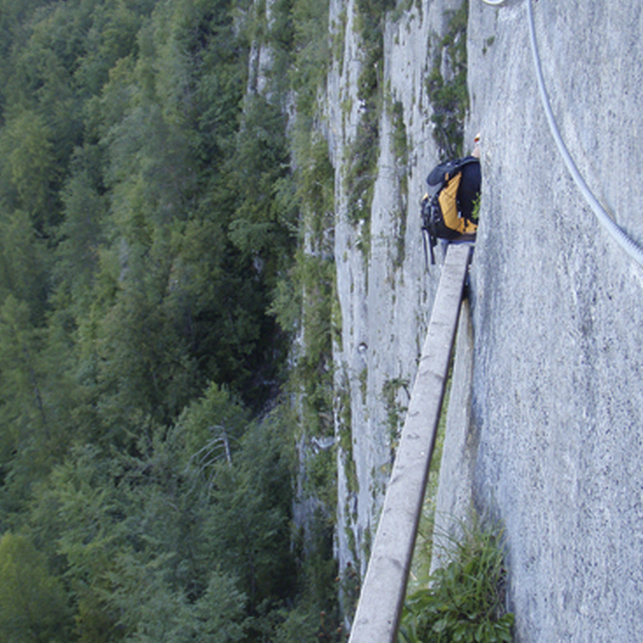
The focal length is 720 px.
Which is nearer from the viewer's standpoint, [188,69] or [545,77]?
[545,77]

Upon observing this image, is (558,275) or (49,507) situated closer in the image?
(558,275)

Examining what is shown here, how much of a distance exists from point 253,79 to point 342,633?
16985 millimetres

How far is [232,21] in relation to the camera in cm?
2725

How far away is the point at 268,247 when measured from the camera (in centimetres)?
2323

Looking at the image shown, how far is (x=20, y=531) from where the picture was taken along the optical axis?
25771mm

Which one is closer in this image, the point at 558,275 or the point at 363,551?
the point at 558,275

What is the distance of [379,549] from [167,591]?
13861mm

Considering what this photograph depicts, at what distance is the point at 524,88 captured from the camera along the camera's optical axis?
3.32 m

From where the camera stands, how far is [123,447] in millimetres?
24575

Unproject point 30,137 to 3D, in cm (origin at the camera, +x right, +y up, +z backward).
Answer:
(-1621, 1028, -4092)

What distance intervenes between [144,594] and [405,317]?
430 inches

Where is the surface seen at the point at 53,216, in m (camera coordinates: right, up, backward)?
(-15.11, 5.94, -41.36)

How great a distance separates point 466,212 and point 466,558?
2499mm

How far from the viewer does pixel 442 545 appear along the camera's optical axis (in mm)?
3682

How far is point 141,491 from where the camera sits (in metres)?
20.5

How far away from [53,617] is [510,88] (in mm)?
21492

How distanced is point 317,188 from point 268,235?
7882 mm

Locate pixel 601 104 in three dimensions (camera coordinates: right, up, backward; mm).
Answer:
(824, 638, -2079)

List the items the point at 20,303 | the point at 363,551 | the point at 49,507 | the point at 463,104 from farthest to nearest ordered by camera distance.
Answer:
the point at 20,303 > the point at 49,507 > the point at 363,551 > the point at 463,104

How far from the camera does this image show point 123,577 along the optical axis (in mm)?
17096

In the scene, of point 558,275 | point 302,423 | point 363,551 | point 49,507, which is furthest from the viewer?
point 49,507

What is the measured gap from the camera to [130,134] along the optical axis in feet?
86.5
